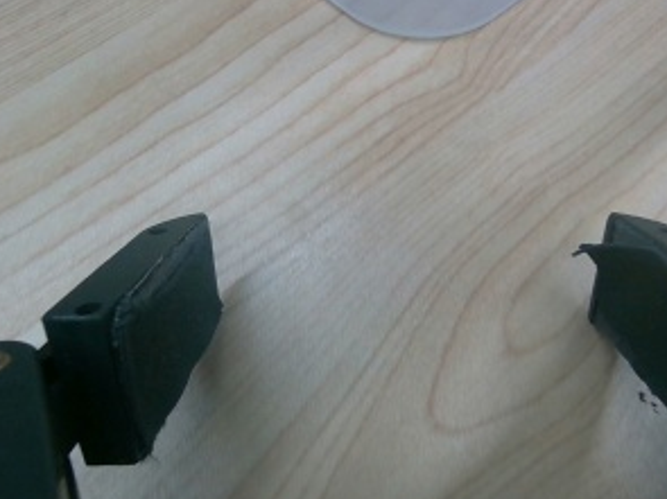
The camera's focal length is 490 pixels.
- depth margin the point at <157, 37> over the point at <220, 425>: 4.5 centimeters
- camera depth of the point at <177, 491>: 9.0 centimeters
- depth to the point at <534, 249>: 10.5 centimeters
